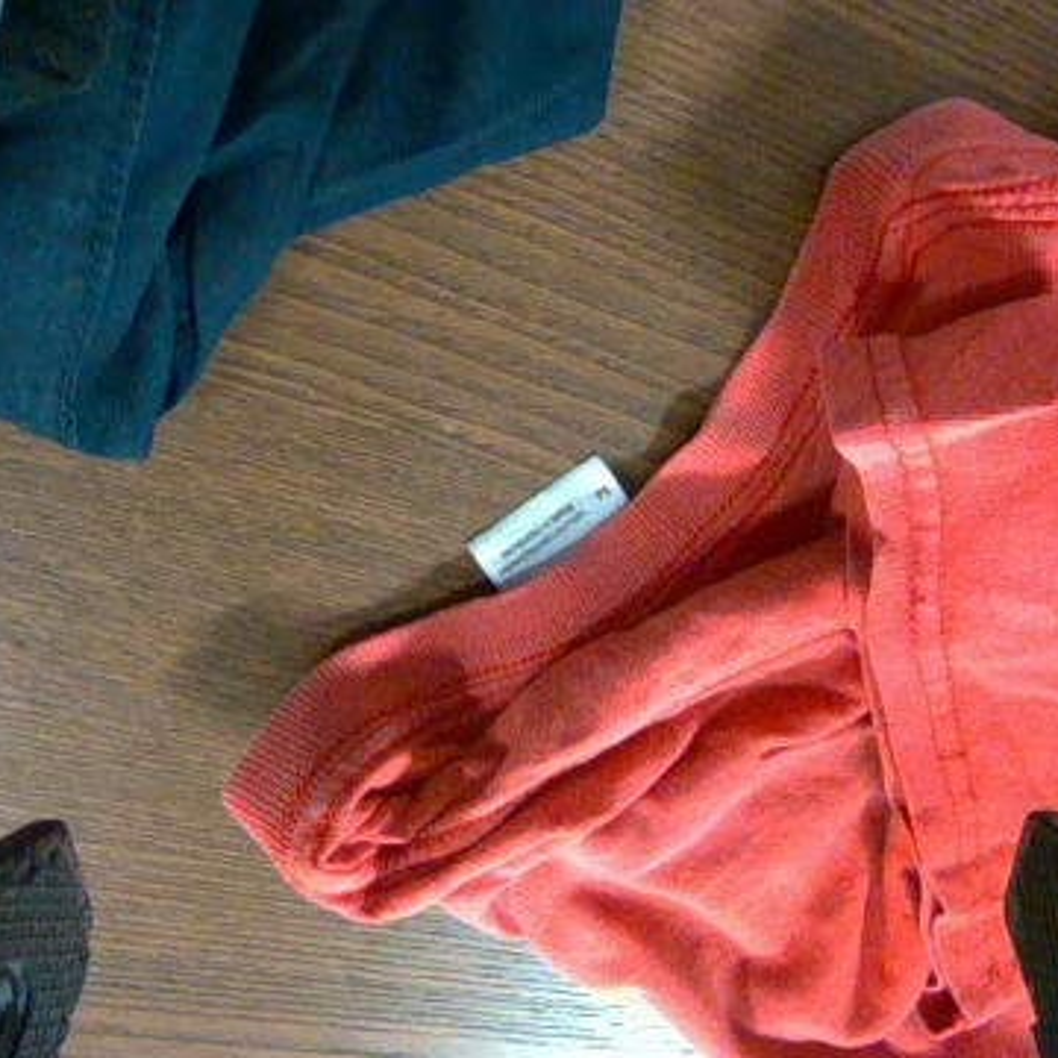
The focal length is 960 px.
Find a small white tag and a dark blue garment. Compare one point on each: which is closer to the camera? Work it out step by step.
Small white tag: pixel (556, 518), depth ≈ 20.0 cm
Dark blue garment: pixel (189, 127), depth ≈ 13.8 cm
Depths: 13.8 < 20.0
Closer to the camera: dark blue garment
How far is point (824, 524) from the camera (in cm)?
20.3
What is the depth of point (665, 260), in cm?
19.0
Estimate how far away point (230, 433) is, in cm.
18.2
